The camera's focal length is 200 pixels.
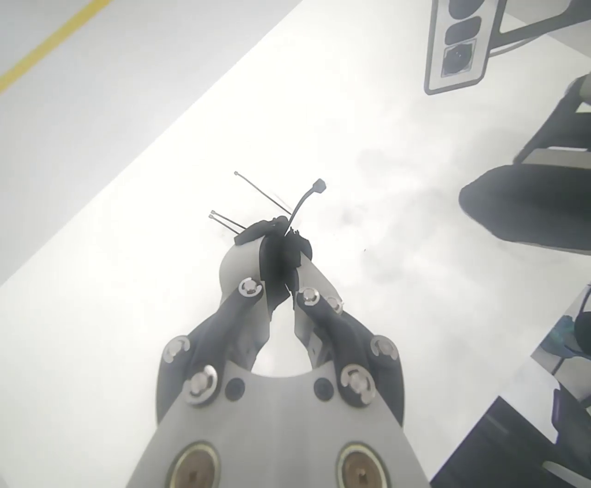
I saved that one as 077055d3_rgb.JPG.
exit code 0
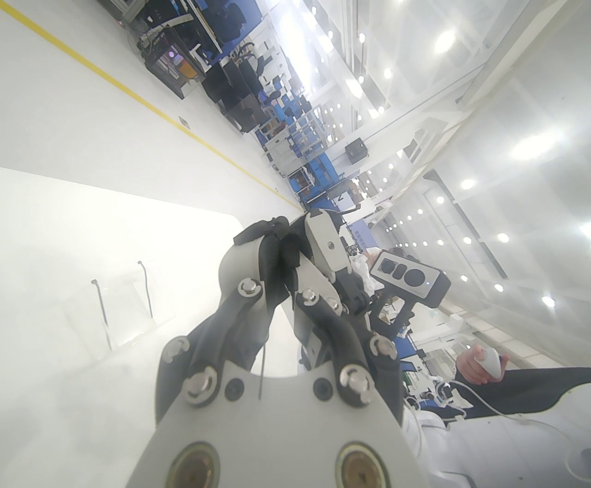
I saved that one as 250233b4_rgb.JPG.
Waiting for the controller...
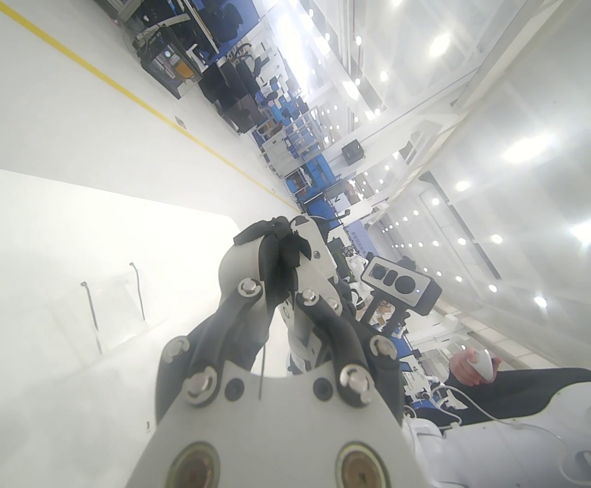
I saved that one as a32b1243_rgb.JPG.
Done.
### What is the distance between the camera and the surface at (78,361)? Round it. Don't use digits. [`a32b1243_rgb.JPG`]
Twenty-five centimetres.

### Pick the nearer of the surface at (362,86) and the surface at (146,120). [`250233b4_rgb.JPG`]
The surface at (146,120).

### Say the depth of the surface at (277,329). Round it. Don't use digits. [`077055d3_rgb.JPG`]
Twenty-eight centimetres.

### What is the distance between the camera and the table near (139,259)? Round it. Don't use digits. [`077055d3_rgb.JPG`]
Thirty-two centimetres.

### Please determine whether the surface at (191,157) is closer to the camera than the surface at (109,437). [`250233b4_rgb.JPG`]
No.

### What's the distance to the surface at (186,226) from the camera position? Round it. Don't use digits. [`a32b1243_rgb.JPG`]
Fifty-five centimetres.

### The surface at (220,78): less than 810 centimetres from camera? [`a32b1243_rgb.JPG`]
Yes.

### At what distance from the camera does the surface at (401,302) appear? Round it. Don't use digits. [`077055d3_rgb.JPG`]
Twenty-eight centimetres.

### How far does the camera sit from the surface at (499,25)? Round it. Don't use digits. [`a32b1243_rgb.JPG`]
Two hundred sixty-nine centimetres.

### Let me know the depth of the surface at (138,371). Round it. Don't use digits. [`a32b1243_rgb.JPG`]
Thirty centimetres.

